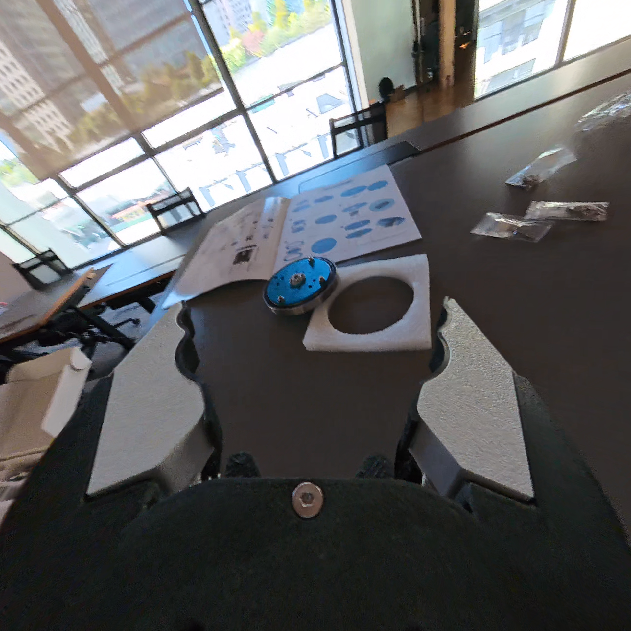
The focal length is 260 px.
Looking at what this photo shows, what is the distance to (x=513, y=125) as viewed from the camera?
0.454 metres

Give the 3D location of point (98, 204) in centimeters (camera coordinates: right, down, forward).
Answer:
(-286.9, -146.8, 349.4)

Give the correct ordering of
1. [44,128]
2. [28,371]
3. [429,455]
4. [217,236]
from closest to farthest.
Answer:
[429,455] < [217,236] < [28,371] < [44,128]

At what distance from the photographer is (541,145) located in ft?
1.248

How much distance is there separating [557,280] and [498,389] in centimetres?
22.1

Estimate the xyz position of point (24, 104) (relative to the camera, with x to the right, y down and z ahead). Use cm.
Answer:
(-298.7, -217.0, 272.0)

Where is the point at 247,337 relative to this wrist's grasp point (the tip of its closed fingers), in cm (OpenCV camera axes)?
(-8.1, 4.0, 16.2)

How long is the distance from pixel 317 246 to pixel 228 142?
3510mm

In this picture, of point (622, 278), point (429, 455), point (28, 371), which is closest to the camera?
point (429, 455)

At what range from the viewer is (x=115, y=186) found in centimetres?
336.2

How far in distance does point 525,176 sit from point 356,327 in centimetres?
29.4

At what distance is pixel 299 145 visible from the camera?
3.217 metres

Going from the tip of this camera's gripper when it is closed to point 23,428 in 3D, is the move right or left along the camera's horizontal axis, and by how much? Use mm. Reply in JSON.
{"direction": "left", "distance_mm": 1070}

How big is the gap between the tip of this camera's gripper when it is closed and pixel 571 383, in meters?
0.179

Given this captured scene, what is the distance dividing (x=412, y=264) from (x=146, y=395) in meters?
0.265

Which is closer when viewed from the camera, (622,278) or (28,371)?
(622,278)

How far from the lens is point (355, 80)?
105.65 inches

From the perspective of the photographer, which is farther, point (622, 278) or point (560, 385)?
point (622, 278)

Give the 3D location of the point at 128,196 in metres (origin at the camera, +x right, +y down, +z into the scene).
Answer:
(-2.445, -1.556, 3.458)

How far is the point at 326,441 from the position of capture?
7.91 inches

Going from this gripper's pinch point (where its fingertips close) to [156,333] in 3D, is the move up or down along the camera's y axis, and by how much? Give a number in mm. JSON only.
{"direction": "down", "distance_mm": 21}

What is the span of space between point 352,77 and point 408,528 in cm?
365.1

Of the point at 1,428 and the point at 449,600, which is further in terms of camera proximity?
the point at 1,428

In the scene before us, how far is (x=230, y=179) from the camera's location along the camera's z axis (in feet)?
11.216

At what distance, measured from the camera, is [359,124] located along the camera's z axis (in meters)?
1.949

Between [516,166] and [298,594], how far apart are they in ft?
1.623

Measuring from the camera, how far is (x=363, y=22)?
2439 mm
